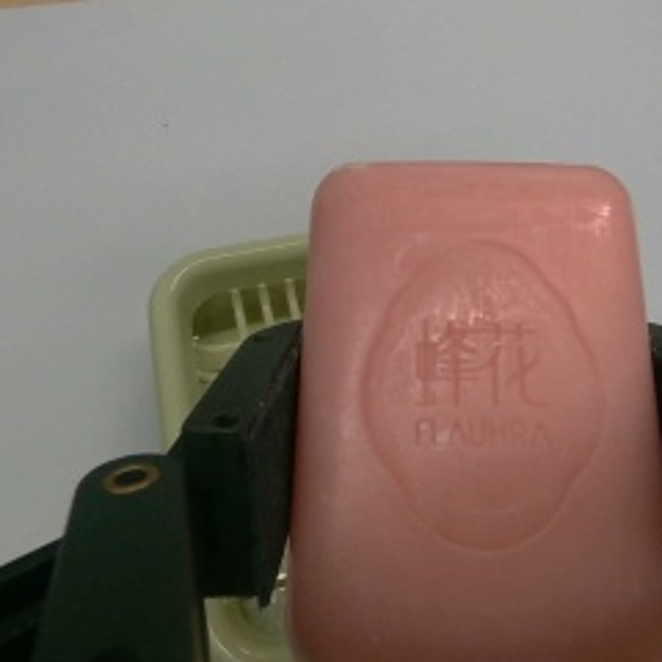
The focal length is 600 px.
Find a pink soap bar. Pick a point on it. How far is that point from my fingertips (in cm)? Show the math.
Where the fingertips would meet: pixel (454, 371), depth ≈ 11.4 cm
Pink soap bar: pixel (481, 530), depth ≈ 7.5 cm
Forward = object depth − fingertip depth = 7.5 − 11.4 = -3.9 cm
Right of the fingertips ≈ 0.0 cm
Down from the fingertips ≈ 1.8 cm
Straight-line distance = √(forward² + right² + down²) = √((-3.9)² + 0.0² + 1.8²) = 4.3 cm
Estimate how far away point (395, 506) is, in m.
0.076
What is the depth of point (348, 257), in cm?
8.5
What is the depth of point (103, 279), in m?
0.211
